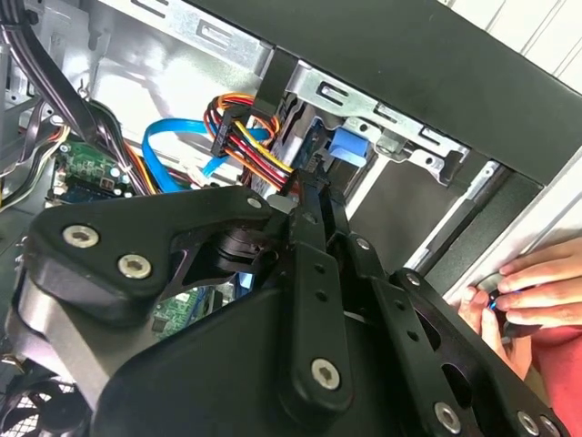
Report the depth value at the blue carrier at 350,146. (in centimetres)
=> 16.0 cm
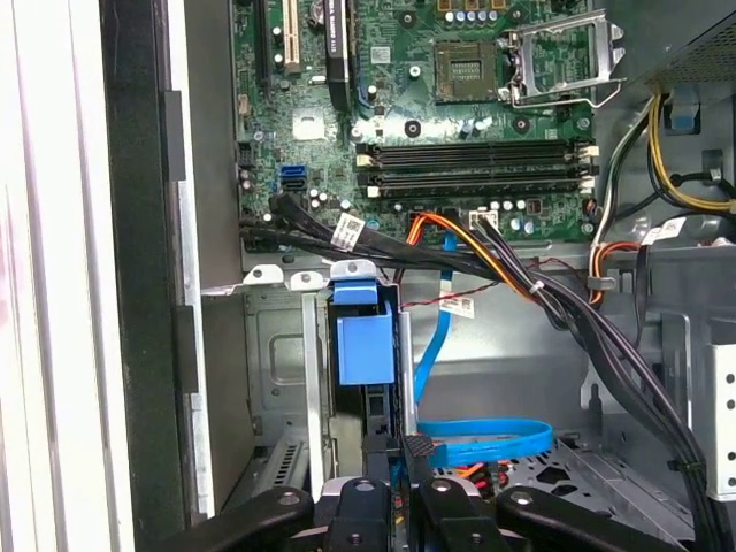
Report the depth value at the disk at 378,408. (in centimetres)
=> 18.0 cm
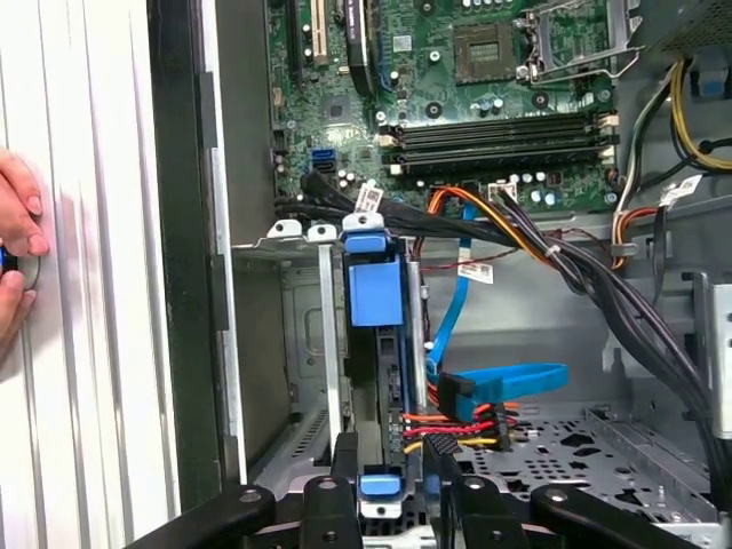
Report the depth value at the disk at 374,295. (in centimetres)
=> 19.3 cm
